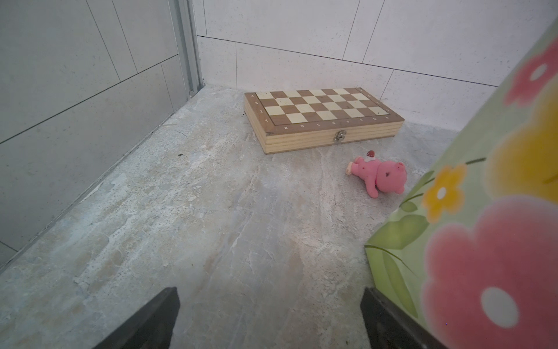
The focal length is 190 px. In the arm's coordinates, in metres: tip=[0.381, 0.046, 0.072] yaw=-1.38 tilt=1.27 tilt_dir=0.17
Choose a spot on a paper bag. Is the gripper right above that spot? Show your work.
Paper bag: pixel (482, 211)
Spot straight below the gripper: (260, 333)
Offset right in the image ≈ 0.089 m
Offset up in the image ≈ 0.019 m
Image right, in the arm's axes = (cos(yaw), sin(yaw)) = (cos(-1.38), sin(-1.38)) = (0.190, -0.982)
Image up, in the arm's axes = (-sin(yaw), cos(yaw)) = (0.982, 0.190)
Move = offset right * image right + offset up * image up = 0.089 * (0.190, -0.982) + 0.019 * (0.982, 0.190) = (0.036, -0.084) m
Goal = tip + move = (0.381, 0.046) + (0.036, -0.084) = (0.417, -0.038) m
Length of the move = sqrt(0.036^2 + (-0.084)^2) = 0.091 m
Lined up (within 0.02 m)? 0.091 >= 0.02, so no
